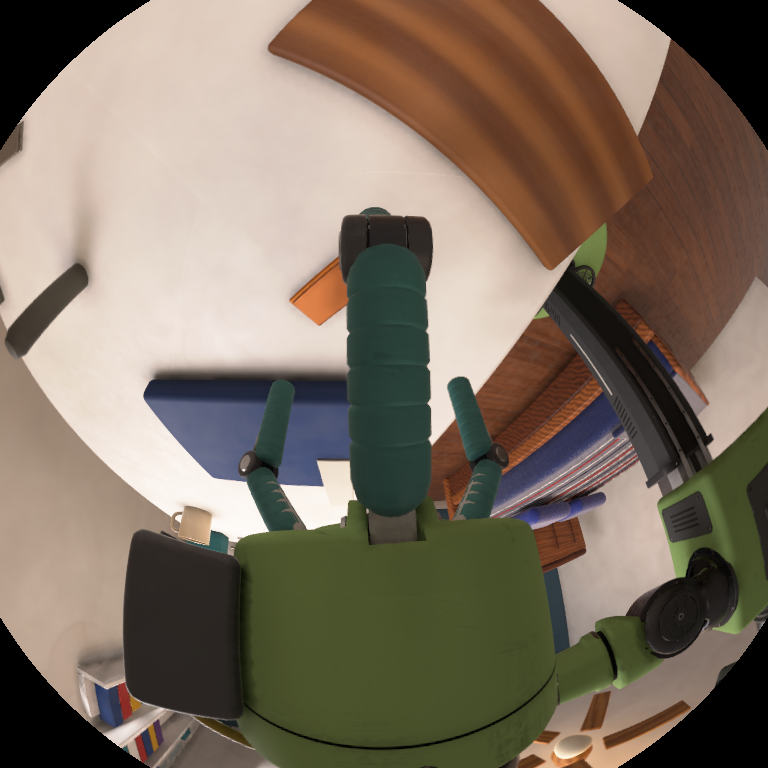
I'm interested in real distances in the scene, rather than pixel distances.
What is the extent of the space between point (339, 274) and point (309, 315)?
0.122ft

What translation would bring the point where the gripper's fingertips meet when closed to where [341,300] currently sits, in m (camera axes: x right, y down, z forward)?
(-0.022, -0.035, 0.039)

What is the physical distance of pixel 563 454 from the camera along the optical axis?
4.012 feet

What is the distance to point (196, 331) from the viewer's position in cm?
18.0

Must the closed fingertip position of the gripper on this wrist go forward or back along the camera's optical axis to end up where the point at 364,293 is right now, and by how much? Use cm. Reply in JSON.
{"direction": "back", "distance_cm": 9.0}

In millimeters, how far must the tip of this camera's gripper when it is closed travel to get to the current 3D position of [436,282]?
76

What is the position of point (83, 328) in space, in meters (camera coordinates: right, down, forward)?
(-0.307, -0.057, 0.148)

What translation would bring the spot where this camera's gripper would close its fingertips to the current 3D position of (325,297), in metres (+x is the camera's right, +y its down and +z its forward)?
(-0.032, -0.036, 0.036)

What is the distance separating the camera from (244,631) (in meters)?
0.029

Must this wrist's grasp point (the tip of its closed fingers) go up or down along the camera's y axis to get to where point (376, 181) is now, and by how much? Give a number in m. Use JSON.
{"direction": "up", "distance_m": 0.091}

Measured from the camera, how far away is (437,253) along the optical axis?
0.155m

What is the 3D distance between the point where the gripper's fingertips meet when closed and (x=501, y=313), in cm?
12.0

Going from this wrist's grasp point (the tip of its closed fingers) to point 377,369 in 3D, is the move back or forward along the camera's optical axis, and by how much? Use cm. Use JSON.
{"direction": "back", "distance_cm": 9.1}

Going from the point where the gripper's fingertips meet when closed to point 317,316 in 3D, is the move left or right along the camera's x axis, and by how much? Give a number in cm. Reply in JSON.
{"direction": "left", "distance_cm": 3.9}

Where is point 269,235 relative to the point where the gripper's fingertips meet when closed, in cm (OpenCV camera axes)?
(-6.3, -7.0, 0.7)

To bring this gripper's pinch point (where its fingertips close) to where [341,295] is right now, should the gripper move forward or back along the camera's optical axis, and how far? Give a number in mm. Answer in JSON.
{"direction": "forward", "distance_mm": 36}

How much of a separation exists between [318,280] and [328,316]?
28 mm

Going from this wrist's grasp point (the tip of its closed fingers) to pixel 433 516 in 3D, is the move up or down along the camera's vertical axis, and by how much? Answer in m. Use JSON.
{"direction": "down", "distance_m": 0.042}

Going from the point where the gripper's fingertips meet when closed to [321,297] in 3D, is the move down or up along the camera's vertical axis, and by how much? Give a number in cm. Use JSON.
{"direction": "up", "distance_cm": 3.6}

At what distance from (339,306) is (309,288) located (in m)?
0.023
